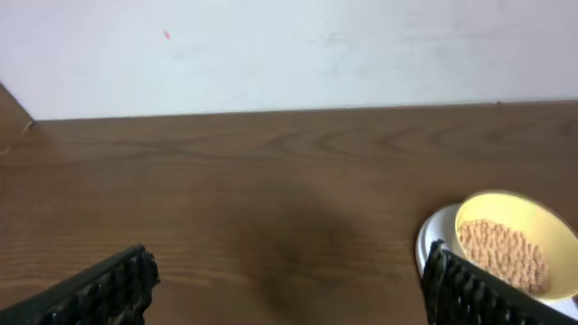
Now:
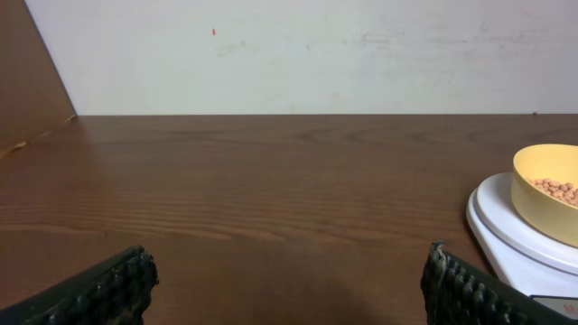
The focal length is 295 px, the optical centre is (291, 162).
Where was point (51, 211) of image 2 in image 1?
[38, 262]
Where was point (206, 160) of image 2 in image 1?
[179, 184]
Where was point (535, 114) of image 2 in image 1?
[499, 103]
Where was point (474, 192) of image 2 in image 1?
[424, 228]
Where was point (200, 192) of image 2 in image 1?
[178, 229]
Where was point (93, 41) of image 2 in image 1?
[30, 47]
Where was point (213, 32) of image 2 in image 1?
[166, 33]
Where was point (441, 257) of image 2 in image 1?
on the gripper
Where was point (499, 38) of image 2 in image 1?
[472, 34]
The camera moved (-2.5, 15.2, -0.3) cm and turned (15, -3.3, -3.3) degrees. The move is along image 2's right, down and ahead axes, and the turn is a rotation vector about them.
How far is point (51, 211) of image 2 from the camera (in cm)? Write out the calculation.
Match in image 1: (38, 262)
Lens distortion: small
Corrected for the turn = (38, 262) rotated by (-15, 3.3, 3.3) degrees = (29, 334)
Shift in y = 334 - 211 = 123 px
Pixels from centre = 334 - 162 = 172 px
Depth = (focal length * move down - pixels from centre * move ahead) / shift = (295 * 15.2 - 172 * (-0.3)) / 123 = (4484 - (-51.6)) / 123 = 4535.6 / 123 = 36.9 cm
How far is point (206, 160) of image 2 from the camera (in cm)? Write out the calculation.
Match in image 1: (179, 184)
Lens distortion: small
Corrected for the turn = (179, 184) rotated by (-15, 3.3, 3.3) degrees = (189, 257)
Shift in y = 257 - 160 = 97 px
Pixels from centre = 257 - 162 = 95 px
Depth = (focal length * move down - pixels from centre * move ahead) / shift = (295 * 15.2 - 95 * (-0.3)) / 97 = (4484 - (-28.5)) / 97 = 4512.5 / 97 = 46.5 cm
